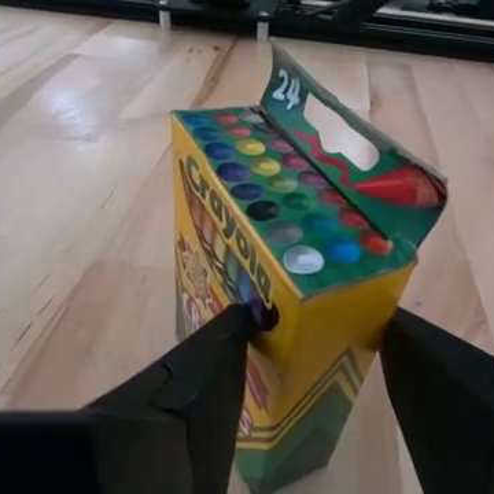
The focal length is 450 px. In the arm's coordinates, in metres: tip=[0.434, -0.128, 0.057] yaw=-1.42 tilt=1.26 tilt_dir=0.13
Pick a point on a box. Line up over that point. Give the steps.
Box: pixel (303, 225)
Going straight down, the gripper lands at: (316, 328)
Offset right in the picture ≈ -0.006 m
Offset up in the picture ≈ 0.000 m
Picture right, in the arm's axes = (cos(yaw), sin(yaw)) = (cos(-1.42), sin(-1.42)) = (0.150, -0.989)
Picture up, in the arm's axes = (-sin(yaw), cos(yaw)) = (0.989, 0.150)
Move = offset right · picture right + offset up · picture up = -0.006 · (0.150, -0.989) + 0.000 · (0.989, 0.150) = (-0.001, 0.006) m
Goal = tip + move = (0.434, -0.128) + (-0.001, 0.006) = (0.433, -0.122) m
Length of the move = √((-0.001)² + 0.006²) = 0.006 m
Lined up to begin with (within 0.02 m)? 0.006 < 0.02, so yes
